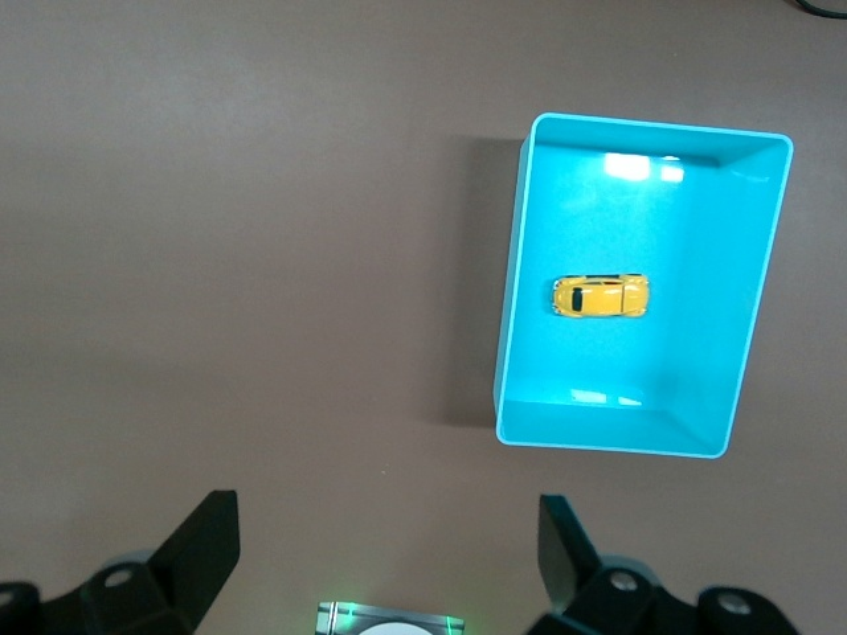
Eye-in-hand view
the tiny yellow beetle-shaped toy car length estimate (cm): 10.3
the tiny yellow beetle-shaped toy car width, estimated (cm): 4.5
